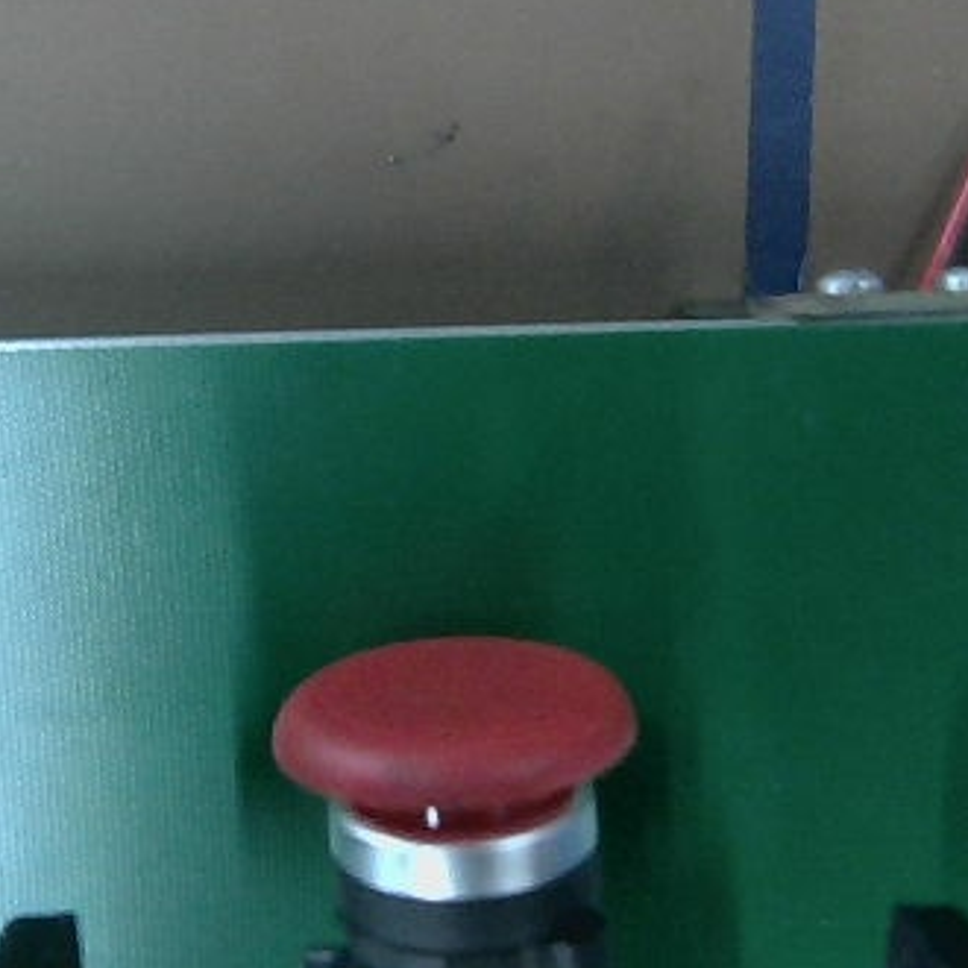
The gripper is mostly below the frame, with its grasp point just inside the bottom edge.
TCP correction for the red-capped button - 0 cm to the left; 3 cm up
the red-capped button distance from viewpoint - 15 cm
